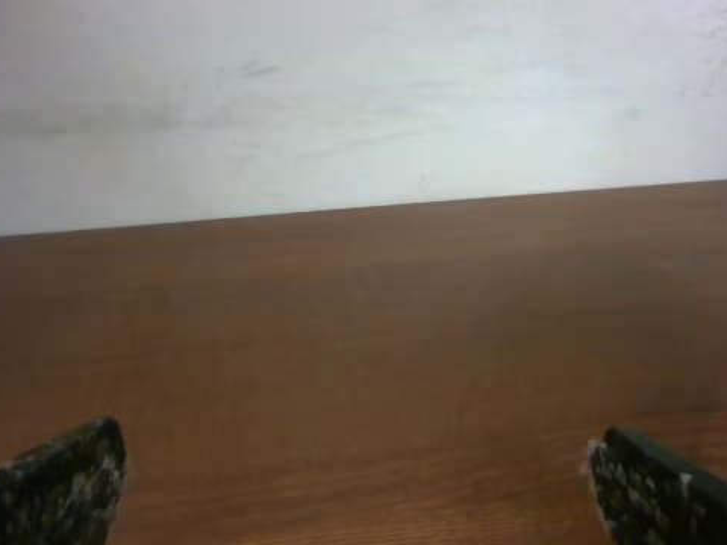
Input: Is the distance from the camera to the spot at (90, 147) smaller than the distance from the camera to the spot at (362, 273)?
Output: No
